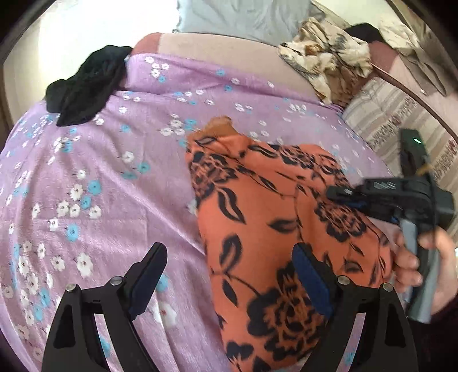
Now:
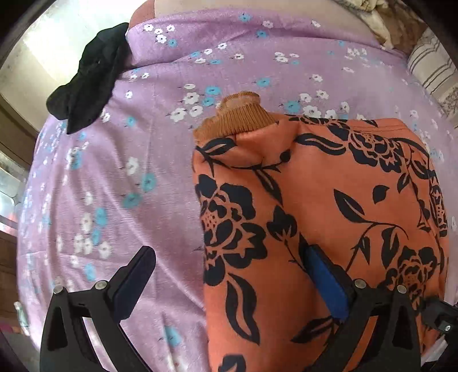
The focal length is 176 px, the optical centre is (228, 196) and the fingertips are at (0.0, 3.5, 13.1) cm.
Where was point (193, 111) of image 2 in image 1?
[177, 132]
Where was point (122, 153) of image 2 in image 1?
[118, 148]
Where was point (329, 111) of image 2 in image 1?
[268, 142]
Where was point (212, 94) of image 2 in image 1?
[191, 124]
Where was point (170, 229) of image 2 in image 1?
[163, 195]
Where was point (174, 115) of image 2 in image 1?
[163, 131]
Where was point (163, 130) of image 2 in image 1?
[155, 139]
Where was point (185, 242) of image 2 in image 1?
[175, 203]
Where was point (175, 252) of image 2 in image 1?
[167, 208]
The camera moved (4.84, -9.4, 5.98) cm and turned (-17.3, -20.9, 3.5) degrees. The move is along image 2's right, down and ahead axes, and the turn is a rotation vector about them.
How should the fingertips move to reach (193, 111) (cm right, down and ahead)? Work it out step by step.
In image 1: (177, 132)
Lens distortion: large, but it mostly cancels out here
Corrected for the turn = (177, 132) rotated by (17.3, 20.9, -3.5) degrees = (234, 68)
Disparity in y = 68 - 111 = -43 px
Pixels from centre = 68 - 196 = -128 px
Depth = (focal length × move down - pixels from centre × move ahead) / disparity = (176 × (-9.4) - (-128) × 5.98) / (-43) = (-1654.4 - (-765.44)) / (-43) = -888.96 / (-43) = 20.7 cm
Right of the camera ≈ -4.6 cm
Down from the camera ≈ -11.1 cm
Offset = (right, down, depth) - fingertips = (-4.6, -11.1, 20.7) - (0.0, 3.5, 13.1) = (-4.6, -14.6, 7.6) cm
Between the fingers? no
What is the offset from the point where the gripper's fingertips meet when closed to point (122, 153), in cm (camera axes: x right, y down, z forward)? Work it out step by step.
In image 1: (118, 148)
Lens distortion: too large to triangulate
Depth ≈ 20.6 cm
Right of the camera ≈ -14.6 cm
Down from the camera ≈ -6.0 cm
Offset = (right, down, depth) - fingertips = (-14.6, -6.0, 20.6) - (0.0, 3.5, 13.1) = (-14.6, -9.5, 7.5) cm
Between the fingers? no
